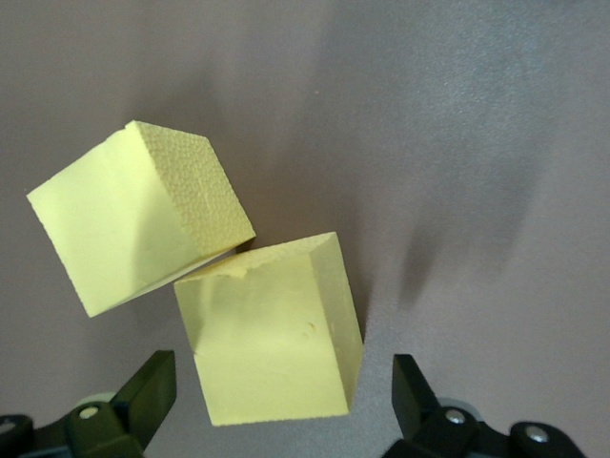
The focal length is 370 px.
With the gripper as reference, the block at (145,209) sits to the left.
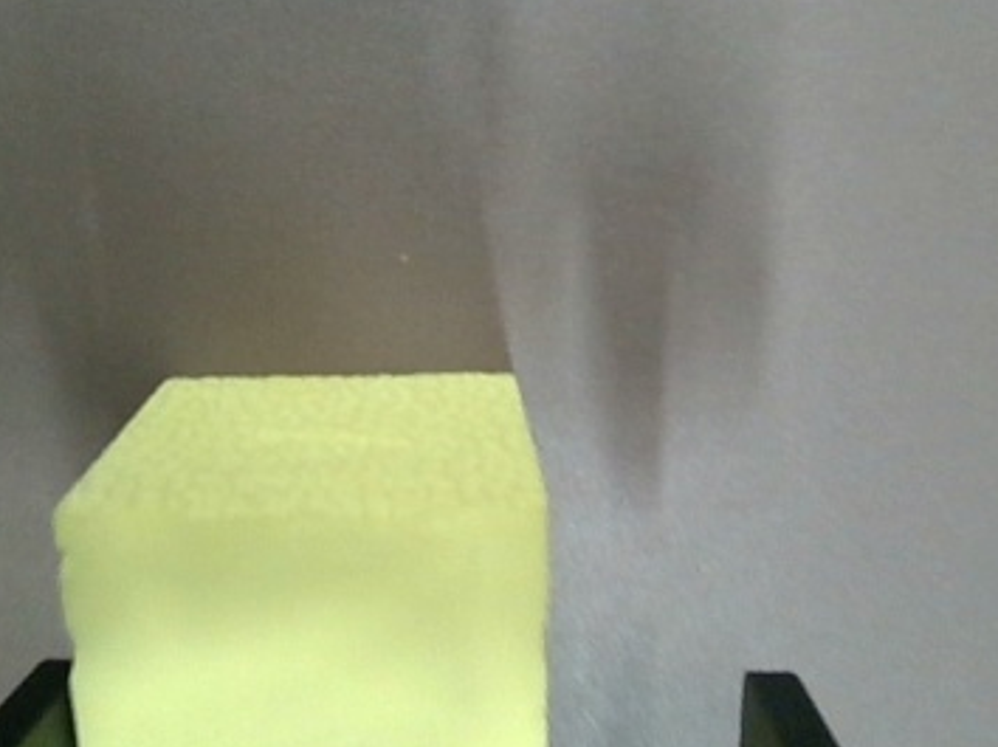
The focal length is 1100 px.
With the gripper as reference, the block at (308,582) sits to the left.
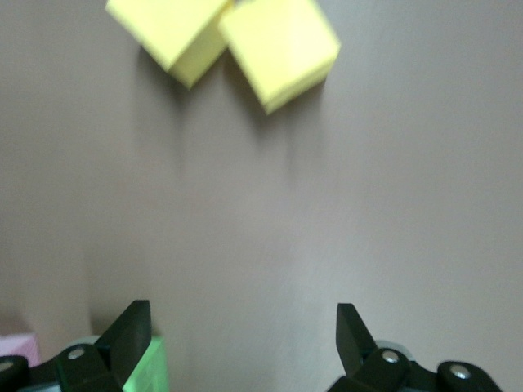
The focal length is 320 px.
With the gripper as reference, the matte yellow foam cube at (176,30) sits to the left.
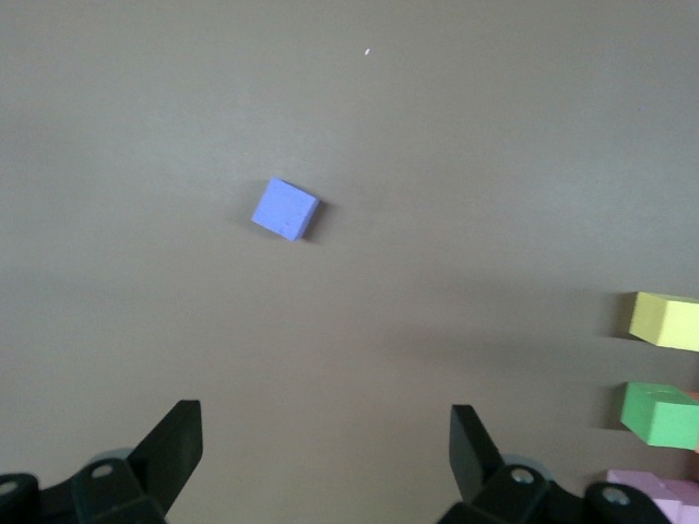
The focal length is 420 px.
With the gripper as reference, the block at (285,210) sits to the left.
